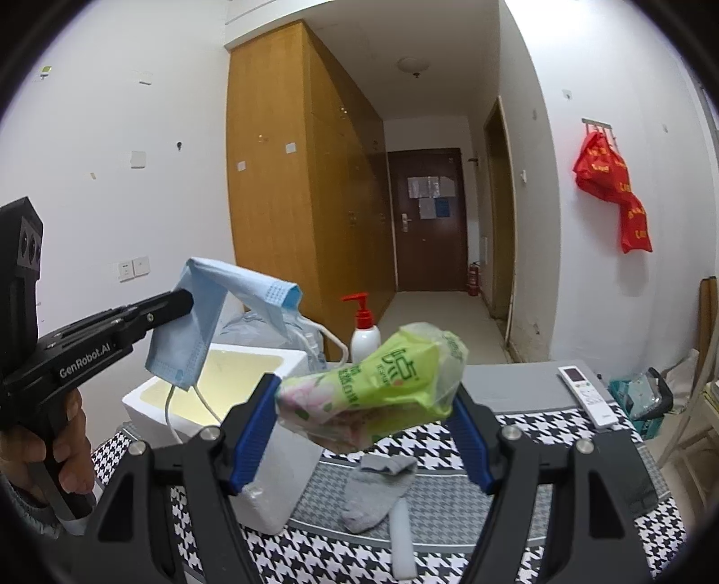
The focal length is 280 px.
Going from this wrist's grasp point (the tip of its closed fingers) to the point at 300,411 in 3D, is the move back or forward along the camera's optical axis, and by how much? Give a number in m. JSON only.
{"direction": "back", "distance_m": 0.033}

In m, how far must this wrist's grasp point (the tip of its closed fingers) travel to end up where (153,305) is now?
0.144

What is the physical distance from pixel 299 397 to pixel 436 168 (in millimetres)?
3950

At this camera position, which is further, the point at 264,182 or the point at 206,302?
the point at 264,182

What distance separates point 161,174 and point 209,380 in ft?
4.242

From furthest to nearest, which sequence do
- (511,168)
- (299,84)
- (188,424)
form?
1. (511,168)
2. (299,84)
3. (188,424)

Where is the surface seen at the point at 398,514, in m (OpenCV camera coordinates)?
(0.043, 0.231, 0.239)

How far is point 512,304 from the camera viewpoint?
1.929 metres

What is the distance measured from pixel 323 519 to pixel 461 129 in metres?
4.184

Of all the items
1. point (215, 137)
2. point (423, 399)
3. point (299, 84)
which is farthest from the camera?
point (215, 137)

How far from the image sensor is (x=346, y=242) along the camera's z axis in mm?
1975

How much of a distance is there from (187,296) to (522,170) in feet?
6.311

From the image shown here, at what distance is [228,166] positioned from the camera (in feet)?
4.808

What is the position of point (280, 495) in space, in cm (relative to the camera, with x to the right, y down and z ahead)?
(-8.5, 20.3, 23.5)

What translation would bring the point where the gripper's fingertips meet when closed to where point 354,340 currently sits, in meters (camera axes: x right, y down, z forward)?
(-0.009, 0.016, 0.286)

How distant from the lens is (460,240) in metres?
3.585

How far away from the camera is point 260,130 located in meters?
1.340

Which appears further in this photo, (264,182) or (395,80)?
(395,80)

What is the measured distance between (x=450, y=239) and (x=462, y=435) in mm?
3864

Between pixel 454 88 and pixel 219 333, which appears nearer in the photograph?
pixel 219 333

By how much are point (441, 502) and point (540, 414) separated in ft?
0.772

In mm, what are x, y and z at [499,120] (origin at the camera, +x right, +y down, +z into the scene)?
(1167, -1545, 1691)

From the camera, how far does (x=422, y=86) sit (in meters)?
2.224

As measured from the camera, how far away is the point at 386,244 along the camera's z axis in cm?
335.1

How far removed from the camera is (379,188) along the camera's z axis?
3.034 meters

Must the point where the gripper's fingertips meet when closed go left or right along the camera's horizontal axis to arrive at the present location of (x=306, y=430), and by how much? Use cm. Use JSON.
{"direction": "left", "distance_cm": 2.2}

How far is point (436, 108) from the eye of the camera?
2822 millimetres
